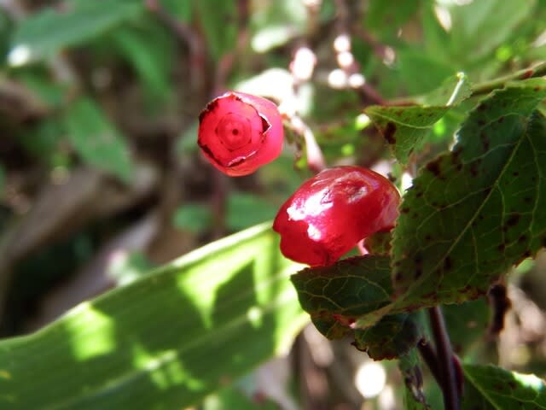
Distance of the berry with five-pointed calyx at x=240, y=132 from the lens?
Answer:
0.094 m
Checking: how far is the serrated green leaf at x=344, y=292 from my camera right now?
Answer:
0.093 m
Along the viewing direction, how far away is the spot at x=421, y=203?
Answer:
0.087 m
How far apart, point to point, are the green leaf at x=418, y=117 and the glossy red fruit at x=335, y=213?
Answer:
0.012 m
